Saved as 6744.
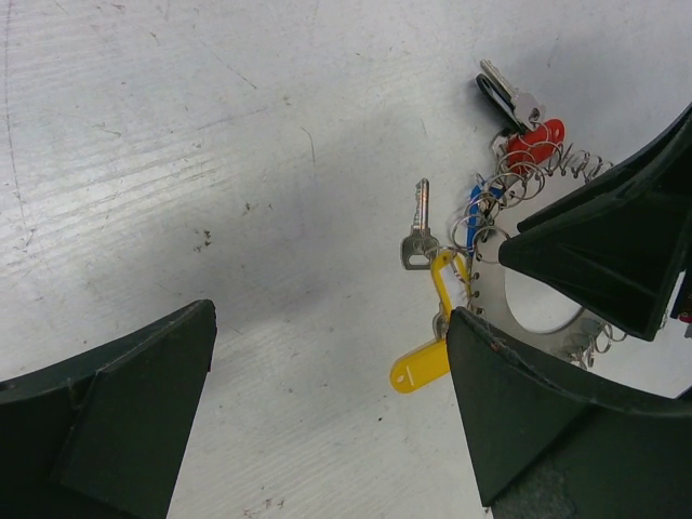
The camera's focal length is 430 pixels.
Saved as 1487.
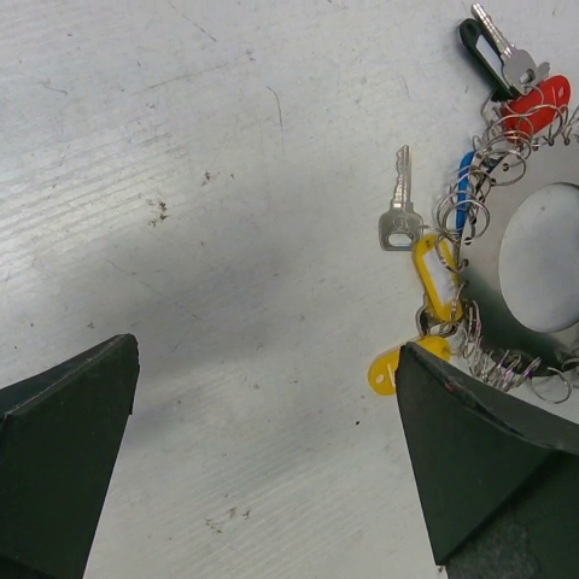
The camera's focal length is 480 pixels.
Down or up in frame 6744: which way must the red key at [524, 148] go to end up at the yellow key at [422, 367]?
down
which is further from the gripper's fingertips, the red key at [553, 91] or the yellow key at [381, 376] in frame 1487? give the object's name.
the red key
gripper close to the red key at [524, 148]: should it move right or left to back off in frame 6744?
left
